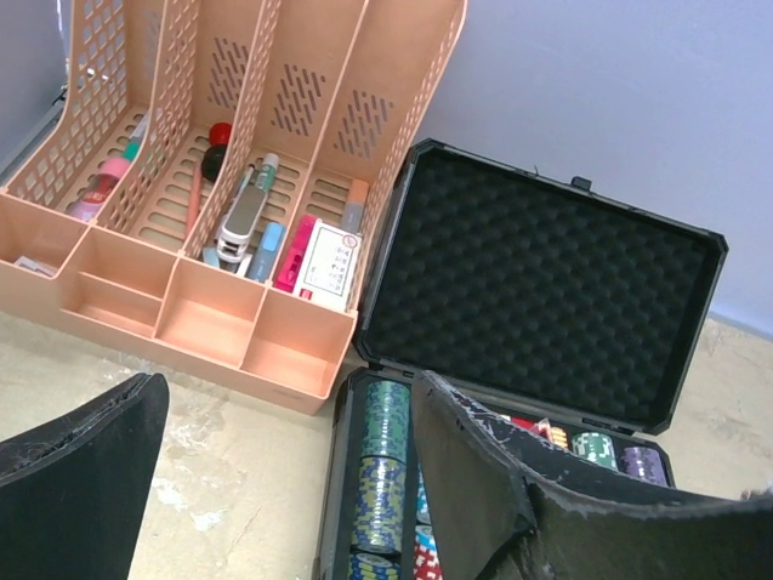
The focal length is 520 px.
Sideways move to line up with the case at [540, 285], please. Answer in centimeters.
right: 22.9 centimeters
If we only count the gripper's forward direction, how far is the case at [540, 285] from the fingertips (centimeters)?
26.9 centimeters
